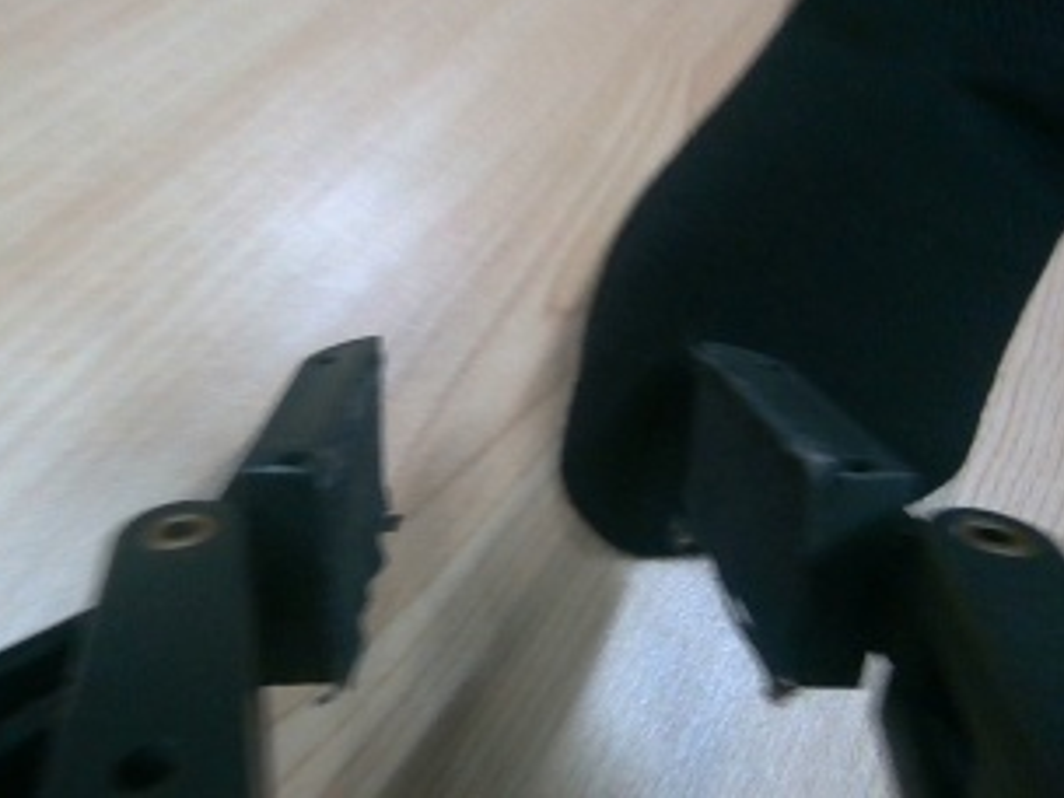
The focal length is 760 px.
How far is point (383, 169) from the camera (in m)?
0.150
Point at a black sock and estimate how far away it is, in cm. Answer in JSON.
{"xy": [852, 215], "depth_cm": 15.7}
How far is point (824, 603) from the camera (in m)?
0.074
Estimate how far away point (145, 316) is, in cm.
12.7
